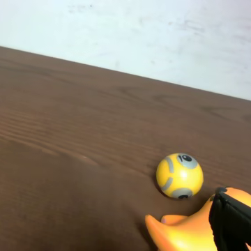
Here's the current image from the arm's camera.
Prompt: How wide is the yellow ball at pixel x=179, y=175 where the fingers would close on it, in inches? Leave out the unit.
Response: 2.2

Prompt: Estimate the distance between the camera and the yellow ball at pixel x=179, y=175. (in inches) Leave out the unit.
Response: 10.7

